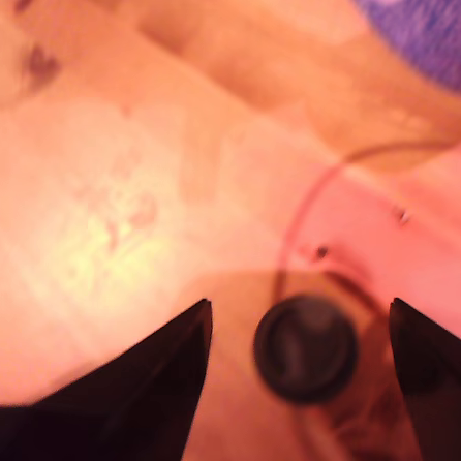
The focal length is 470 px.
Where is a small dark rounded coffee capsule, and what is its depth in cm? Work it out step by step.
Position in the image: (292, 360)
Edge pixels: (254, 349), (357, 349)
Size in the image = 357 - 254 = 103 px
Actual size ≈ 4.1 cm
Distance from the camera = focal length · actual size / size in the image = 470 · 4.1 / 103 = 18.7 cm
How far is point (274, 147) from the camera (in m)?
0.240
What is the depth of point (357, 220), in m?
0.214
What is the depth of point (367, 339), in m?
0.187
